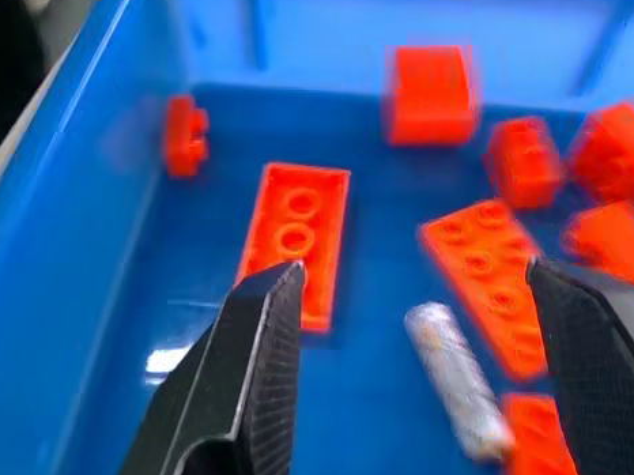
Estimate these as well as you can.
<question>which one closer to camera, the spot at pixel (x=293, y=271) or the spot at pixel (x=219, y=110)?</question>
<answer>Closer: the spot at pixel (x=293, y=271)</answer>
<question>Depth comparison between the spot at pixel (x=497, y=402) and the spot at pixel (x=577, y=208): which is farther?</question>
<answer>That's the spot at pixel (x=577, y=208).</answer>
<question>Find the distance between the spot at pixel (x=191, y=282) and the camera.</question>
<answer>Looks like 17.7 centimetres.</answer>
